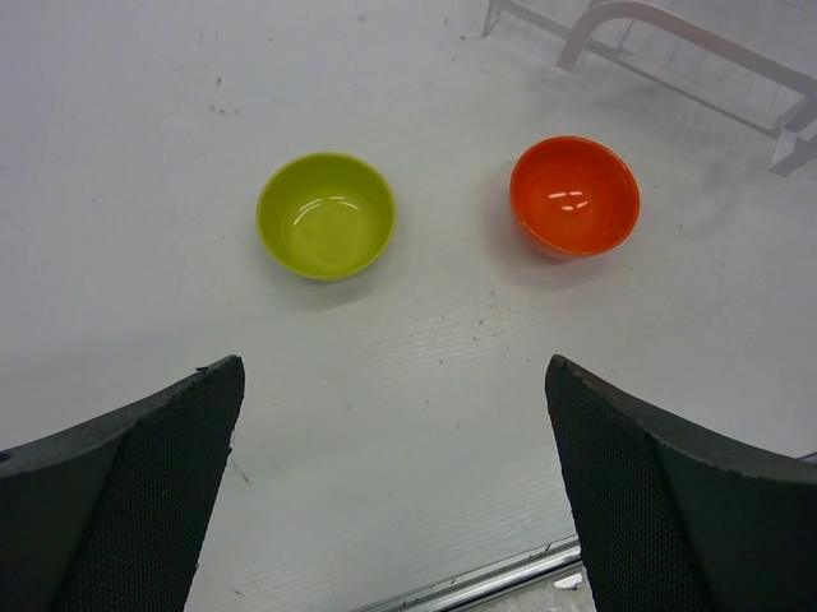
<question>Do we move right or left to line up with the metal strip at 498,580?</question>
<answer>Right.</answer>
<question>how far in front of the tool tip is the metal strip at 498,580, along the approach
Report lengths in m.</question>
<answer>Approximately 0.017 m.</answer>
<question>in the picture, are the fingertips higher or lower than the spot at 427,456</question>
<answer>Higher.</answer>
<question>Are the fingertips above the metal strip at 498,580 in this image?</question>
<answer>Yes.</answer>
